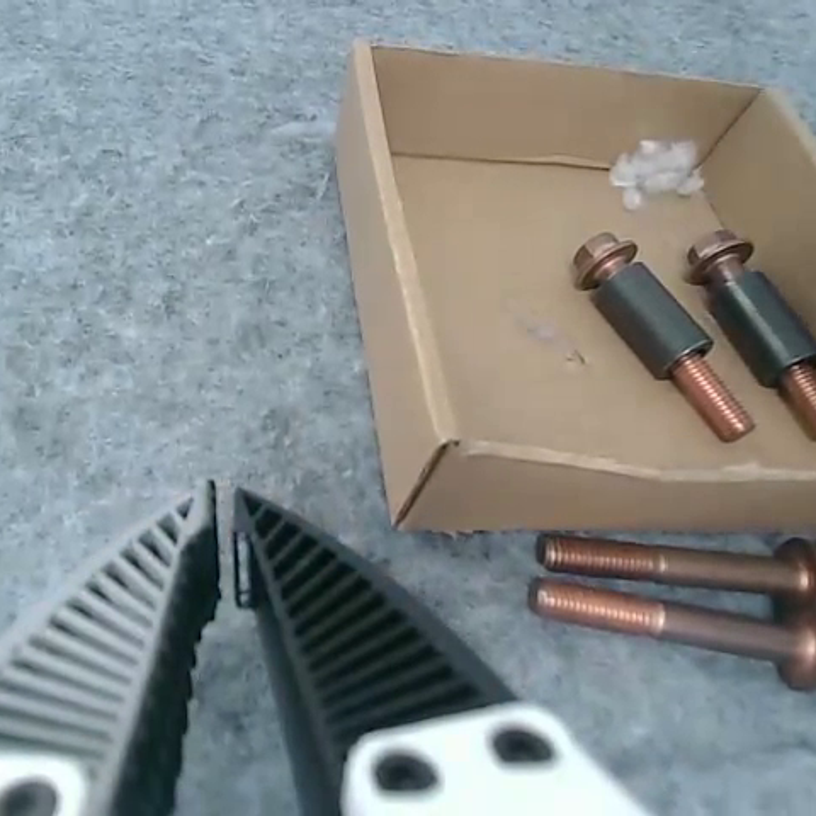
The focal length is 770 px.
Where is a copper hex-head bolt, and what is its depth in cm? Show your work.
Location: (658, 330)
Edges: (585, 242), (750, 430)
Size in the image = sqrt((750 - 585)^2 + (430 - 242)^2) = 250 px
True size: about 7.6 cm
Depth = focal length * true size / size in the image = 770 * 7.6 / 250 = 23.4 cm
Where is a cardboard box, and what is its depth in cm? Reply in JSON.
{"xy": [519, 415], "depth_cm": 22.3}
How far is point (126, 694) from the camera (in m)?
0.085
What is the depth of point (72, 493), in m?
0.194
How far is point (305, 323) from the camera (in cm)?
23.6
